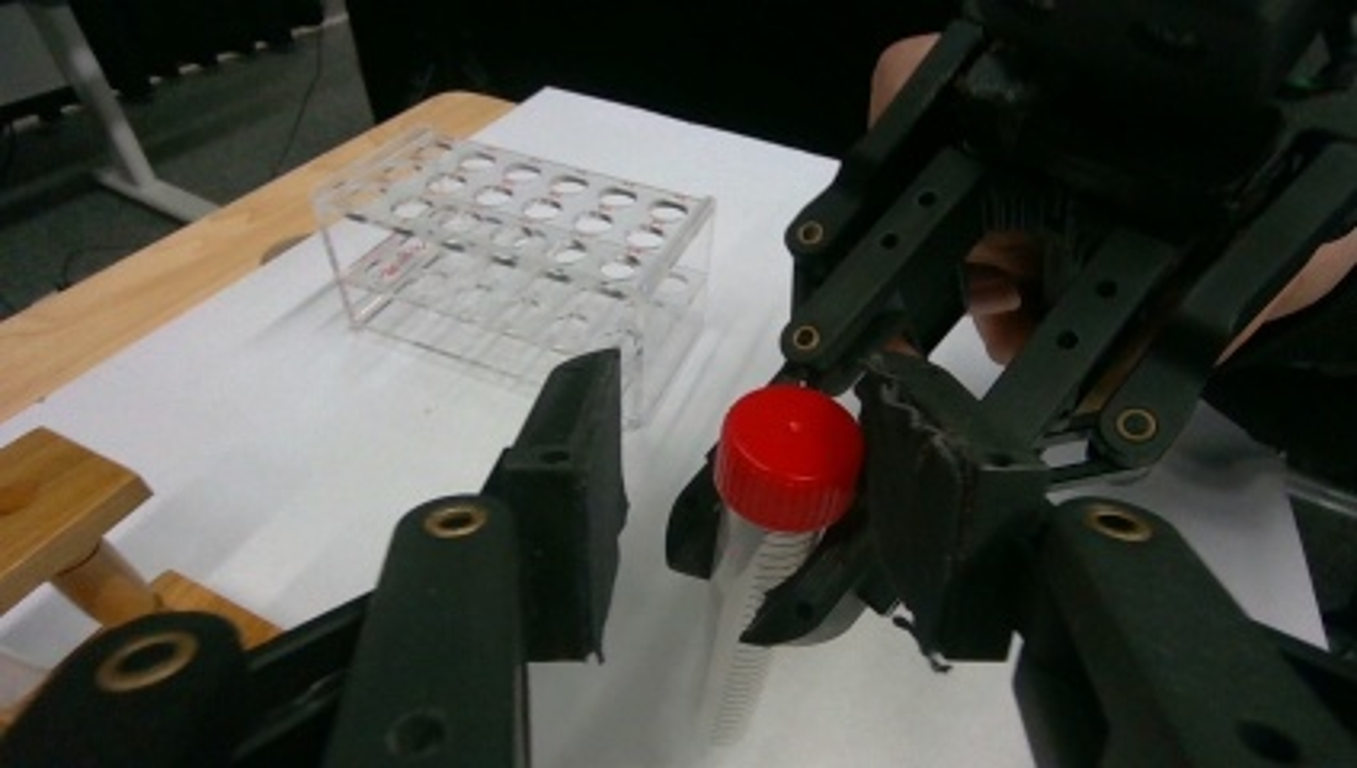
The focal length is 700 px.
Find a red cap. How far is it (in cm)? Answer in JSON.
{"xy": [788, 452], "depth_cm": 10.0}
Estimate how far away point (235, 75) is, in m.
2.001
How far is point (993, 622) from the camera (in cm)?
7.6
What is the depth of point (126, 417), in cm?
28.9
